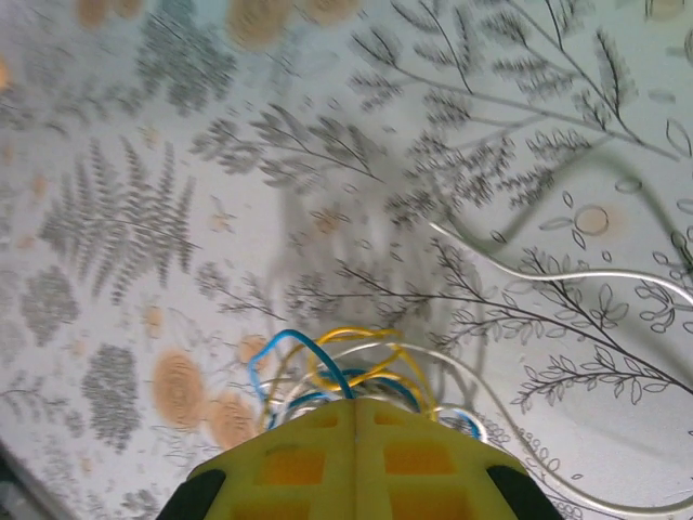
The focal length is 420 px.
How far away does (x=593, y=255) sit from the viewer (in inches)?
5.04

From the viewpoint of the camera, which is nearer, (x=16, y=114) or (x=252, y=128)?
(x=252, y=128)

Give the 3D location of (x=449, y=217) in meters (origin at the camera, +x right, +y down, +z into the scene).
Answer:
(0.036, -0.015, 0.150)

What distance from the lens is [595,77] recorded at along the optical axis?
0.423 feet

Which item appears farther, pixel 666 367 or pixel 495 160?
pixel 495 160

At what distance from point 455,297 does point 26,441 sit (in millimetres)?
324

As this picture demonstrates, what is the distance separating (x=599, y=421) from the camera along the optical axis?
0.414ft

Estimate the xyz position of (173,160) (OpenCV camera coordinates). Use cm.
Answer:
(-9.4, -5.3, 22.4)

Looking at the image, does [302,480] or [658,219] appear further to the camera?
[658,219]

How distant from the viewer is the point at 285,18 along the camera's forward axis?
0.189 meters

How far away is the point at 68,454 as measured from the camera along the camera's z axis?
0.269m

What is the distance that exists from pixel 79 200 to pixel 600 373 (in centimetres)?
29.6

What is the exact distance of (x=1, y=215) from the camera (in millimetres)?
322

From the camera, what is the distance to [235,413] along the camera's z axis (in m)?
0.198

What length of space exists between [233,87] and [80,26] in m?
0.154

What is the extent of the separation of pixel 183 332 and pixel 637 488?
7.73 inches

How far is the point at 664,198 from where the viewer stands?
0.120 meters

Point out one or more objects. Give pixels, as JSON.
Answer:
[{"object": "pale cable", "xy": [563, 276]}]
